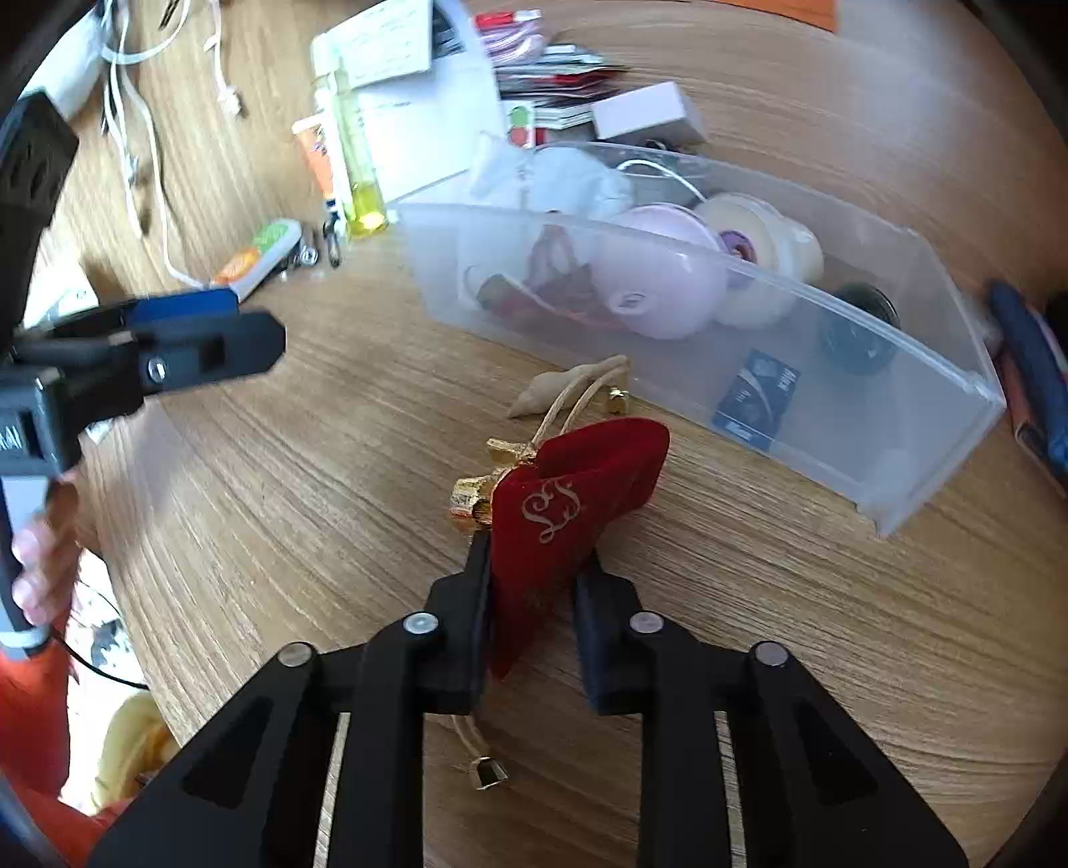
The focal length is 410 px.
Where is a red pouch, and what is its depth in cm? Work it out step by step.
Location: (591, 474)
Edges: (498, 484), (587, 557)
Size in the image = sqrt((587 - 498)^2 + (557 - 484)^2) = 115 px
Actual size ≈ 2.9 cm
Distance = focal length * actual size / size in the image = 410 * 2.9 / 115 = 10.3 cm
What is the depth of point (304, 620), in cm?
12.6
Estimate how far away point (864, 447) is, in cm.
10.4
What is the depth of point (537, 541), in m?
0.10
